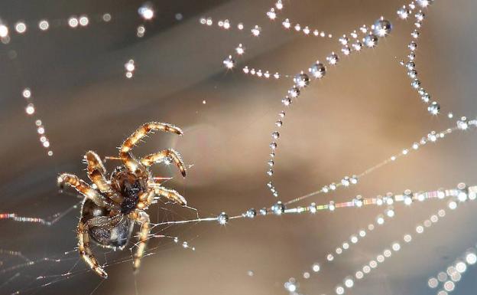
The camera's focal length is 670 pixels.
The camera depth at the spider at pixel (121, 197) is 5.0 cm.
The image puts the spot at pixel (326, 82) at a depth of 6.8 cm.
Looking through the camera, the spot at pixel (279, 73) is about 6.7 cm away.
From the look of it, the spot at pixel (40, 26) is 6.4 cm from the camera.
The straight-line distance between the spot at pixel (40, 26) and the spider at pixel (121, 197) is 2.3 cm.
